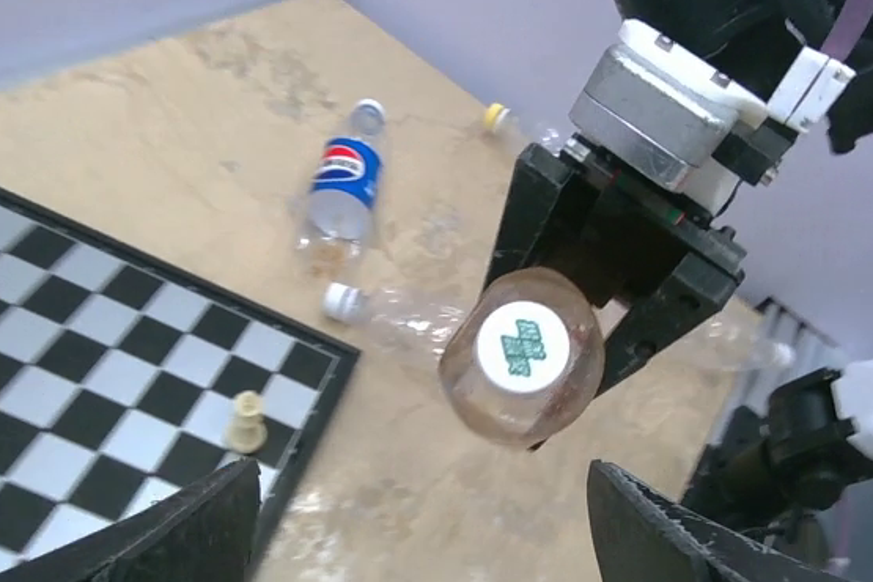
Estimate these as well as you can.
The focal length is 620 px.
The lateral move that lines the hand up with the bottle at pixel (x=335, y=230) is 9.3 cm to the left.
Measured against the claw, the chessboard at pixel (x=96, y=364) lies left.
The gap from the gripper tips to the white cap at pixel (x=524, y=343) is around 6.0 cm.
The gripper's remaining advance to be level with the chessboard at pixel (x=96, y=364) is 20.4 cm.
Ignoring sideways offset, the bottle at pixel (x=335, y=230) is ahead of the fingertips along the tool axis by 36.7 cm.
